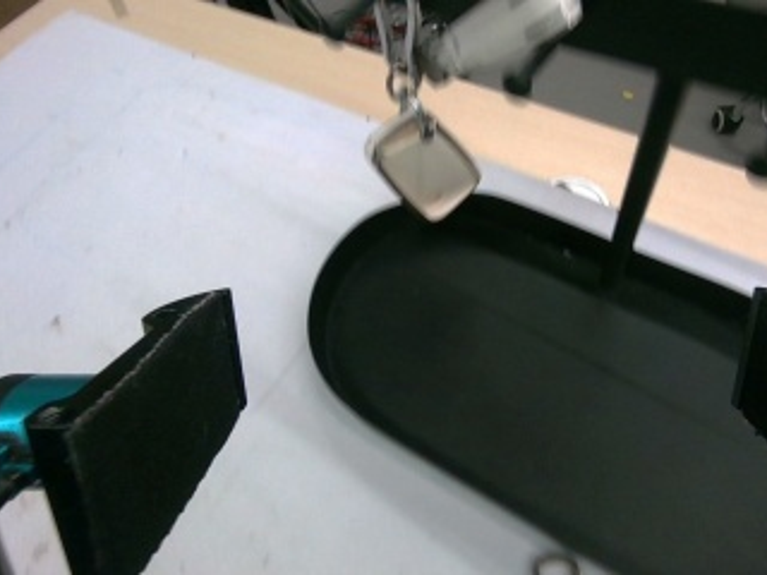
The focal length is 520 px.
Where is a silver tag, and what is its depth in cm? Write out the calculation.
Pixel: (425, 166)
Edges: (394, 191), (449, 136)
Size in the image = √((449 - 394)² + (191 - 136)²) = 78 px
Real size ≈ 3.7 cm
Depth = focal length × real size / size in the image = 520 × 3.7 / 78 = 24.7 cm
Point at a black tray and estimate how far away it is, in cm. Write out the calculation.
Pixel: (550, 382)
Edges: (553, 534), (661, 265)
Size in the image = √((661 - 553)² + (534 - 265)²) = 290 px
Real size ≈ 15.4 cm
Depth = focal length × real size / size in the image = 520 × 15.4 / 290 = 27.6 cm
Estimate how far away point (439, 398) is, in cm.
29.1
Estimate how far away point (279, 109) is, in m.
0.421
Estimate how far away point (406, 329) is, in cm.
31.3
